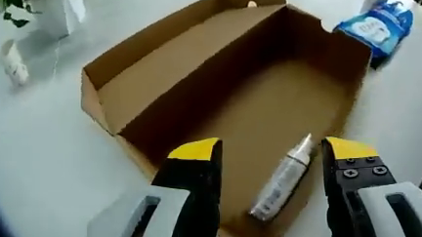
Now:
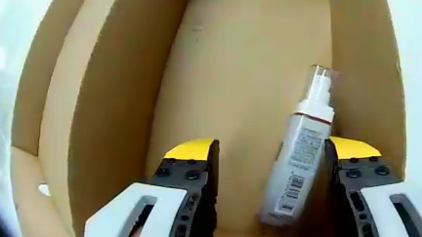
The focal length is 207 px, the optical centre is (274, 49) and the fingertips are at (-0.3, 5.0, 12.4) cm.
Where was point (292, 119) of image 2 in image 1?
[284, 159]
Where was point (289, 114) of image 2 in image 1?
[284, 155]
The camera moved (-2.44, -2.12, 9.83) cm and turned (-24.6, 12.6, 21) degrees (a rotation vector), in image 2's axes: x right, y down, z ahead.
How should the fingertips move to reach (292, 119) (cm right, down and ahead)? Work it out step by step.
Match in image 1: (284, 159)
Lens distortion: too large to triangulate
Depth ≈ 12.6 cm
Right of the camera ≈ 1.2 cm
Down from the camera ≈ 4.4 cm
Offset = (right, down, depth) - fingertips = (1.2, 4.4, 12.6) - (-0.3, 5.0, 12.4) = (1.5, -0.6, 0.2) cm
Between the fingers? yes
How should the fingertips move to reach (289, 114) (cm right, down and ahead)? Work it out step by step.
Match in image 1: (284, 155)
Lens distortion: too large to triangulate
Depth ≈ 16.1 cm
Right of the camera = (x - centre x) · depth / focal length = (289 - 274) · 16.1 / 207 = 1.2 cm
Down from the camera = (y - centre y) · depth / focal length = (114 - 49) · 16.1 / 207 = 5.1 cm
Offset = (right, down, depth) - fingertips = (1.2, 5.1, 16.1) - (-0.3, 5.0, 12.4) = (1.5, 0.1, 3.7) cm
Between the fingers? no
